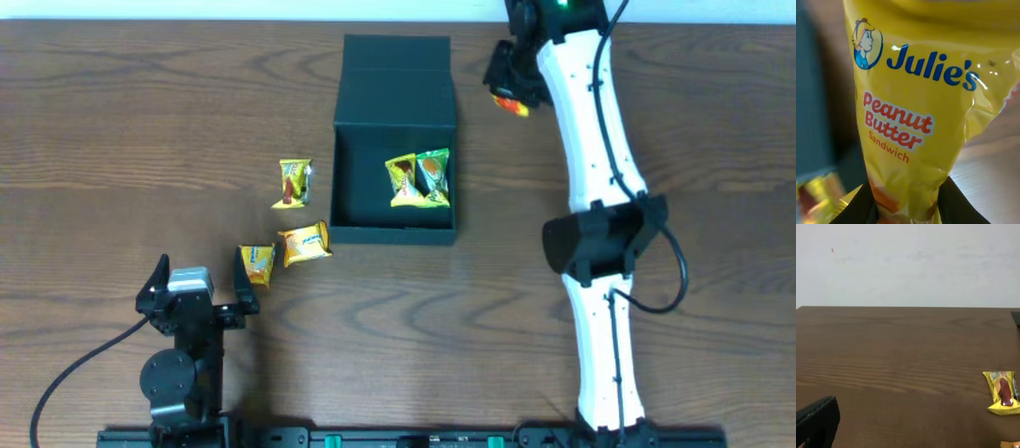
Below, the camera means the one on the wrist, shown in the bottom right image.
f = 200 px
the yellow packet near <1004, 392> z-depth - 0.269 m
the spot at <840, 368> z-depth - 0.405 m
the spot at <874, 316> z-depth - 0.605 m
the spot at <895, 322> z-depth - 0.555 m
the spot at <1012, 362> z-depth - 0.361 m
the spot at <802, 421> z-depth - 0.074 m
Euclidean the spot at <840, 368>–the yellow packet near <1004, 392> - 0.297 m
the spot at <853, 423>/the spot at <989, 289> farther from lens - the spot at <989, 289>
